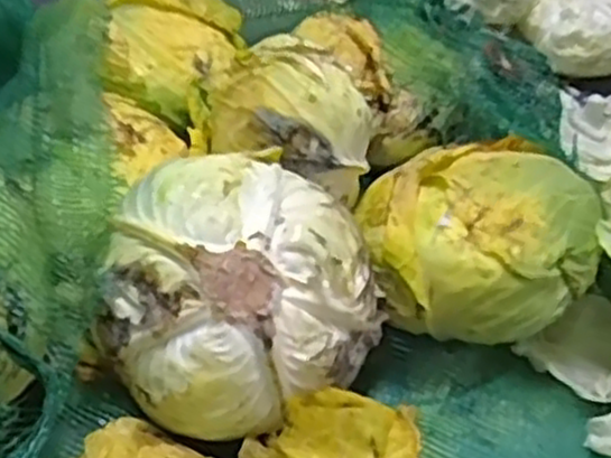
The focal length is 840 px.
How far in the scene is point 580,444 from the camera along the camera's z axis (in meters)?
0.62

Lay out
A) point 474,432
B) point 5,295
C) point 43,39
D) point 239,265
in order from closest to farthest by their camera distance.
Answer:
point 5,295
point 239,265
point 474,432
point 43,39

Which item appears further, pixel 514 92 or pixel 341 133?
pixel 514 92

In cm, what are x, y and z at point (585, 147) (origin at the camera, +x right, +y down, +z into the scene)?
(26.8, -7.7, 84.0)

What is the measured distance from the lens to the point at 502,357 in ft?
2.15

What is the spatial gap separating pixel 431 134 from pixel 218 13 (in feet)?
0.81

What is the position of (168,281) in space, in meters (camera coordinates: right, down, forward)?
(-0.087, 0.034, 0.529)

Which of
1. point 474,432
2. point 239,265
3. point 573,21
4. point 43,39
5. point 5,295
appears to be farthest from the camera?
point 573,21

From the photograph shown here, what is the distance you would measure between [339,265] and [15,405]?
8.86 inches

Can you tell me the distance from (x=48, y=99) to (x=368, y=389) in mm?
348

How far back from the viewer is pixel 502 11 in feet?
3.41

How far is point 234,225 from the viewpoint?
0.54m

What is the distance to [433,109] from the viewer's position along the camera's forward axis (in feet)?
2.62

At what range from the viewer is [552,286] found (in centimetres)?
59.5

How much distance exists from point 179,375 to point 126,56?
0.36 meters

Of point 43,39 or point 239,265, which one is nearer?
point 239,265

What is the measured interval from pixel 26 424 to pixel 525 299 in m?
0.34

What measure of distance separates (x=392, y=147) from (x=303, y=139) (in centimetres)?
17.4

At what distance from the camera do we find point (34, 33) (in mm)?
749

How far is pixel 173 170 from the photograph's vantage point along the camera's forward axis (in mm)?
564

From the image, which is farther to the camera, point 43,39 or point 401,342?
point 43,39

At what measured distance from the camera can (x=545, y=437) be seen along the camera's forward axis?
61.4 centimetres

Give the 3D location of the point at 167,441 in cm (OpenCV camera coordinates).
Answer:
(-9.1, 14.1, 54.3)
